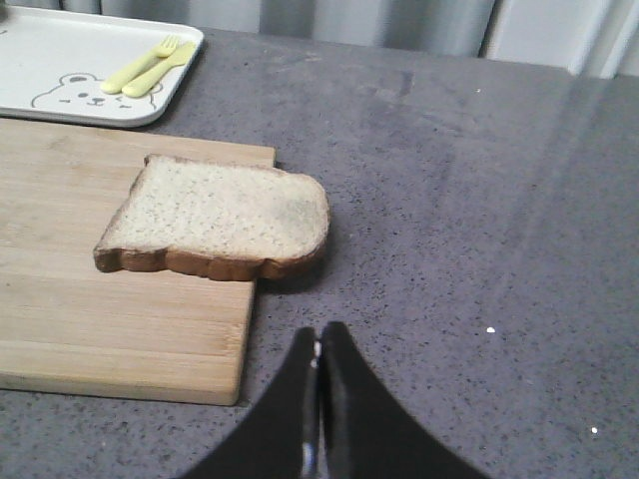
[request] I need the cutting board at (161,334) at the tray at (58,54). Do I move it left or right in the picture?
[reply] left
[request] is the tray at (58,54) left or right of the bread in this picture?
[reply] left
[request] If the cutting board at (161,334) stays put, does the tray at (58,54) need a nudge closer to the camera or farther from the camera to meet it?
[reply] closer
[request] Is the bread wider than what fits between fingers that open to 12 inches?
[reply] Nope.
